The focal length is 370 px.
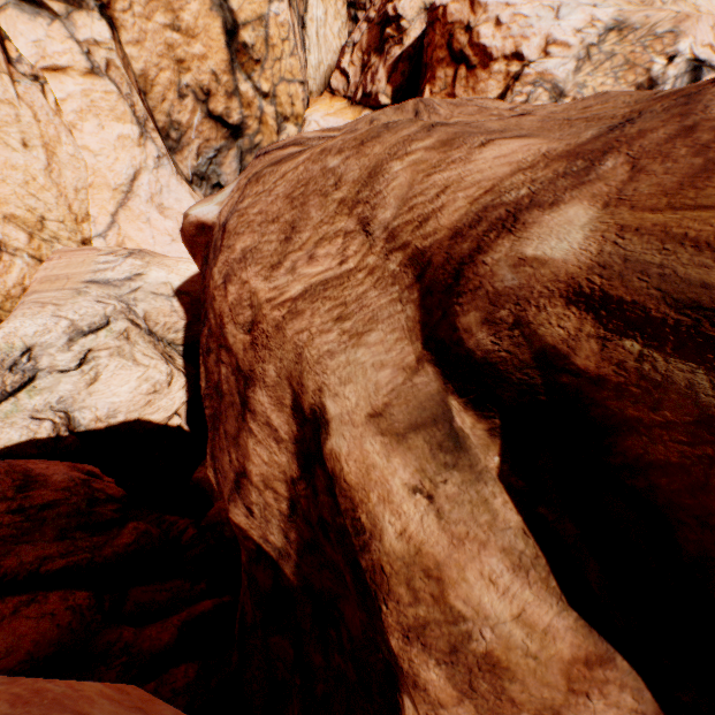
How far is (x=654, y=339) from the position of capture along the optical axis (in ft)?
8.76

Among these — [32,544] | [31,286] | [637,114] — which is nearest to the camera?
[637,114]

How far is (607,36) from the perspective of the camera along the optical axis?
18.5 m

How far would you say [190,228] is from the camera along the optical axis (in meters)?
7.94

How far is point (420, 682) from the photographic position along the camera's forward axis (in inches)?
133

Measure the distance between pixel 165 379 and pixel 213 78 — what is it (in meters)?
18.6

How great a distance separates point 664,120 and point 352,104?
29.0 metres

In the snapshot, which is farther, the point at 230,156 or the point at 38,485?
the point at 230,156

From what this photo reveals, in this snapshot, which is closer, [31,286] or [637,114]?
[637,114]

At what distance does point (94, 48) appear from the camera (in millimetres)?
16270

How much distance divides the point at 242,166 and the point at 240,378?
26067 mm

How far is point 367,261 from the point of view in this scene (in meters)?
4.97

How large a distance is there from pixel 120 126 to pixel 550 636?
75.2 ft

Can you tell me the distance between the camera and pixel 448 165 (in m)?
4.78

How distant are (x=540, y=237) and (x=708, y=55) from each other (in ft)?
75.8

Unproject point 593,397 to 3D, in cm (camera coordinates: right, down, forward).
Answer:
(190, 32, 297)

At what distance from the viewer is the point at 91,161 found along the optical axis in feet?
55.3

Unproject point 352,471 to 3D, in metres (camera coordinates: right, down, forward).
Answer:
(-0.05, 1.25, 4.07)

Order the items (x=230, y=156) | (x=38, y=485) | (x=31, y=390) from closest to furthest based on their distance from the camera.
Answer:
(x=38, y=485), (x=31, y=390), (x=230, y=156)

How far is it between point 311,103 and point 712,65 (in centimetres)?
2470

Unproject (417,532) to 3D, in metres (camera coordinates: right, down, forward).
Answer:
(0.58, 1.69, 3.57)

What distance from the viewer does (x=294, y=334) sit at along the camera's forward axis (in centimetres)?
472
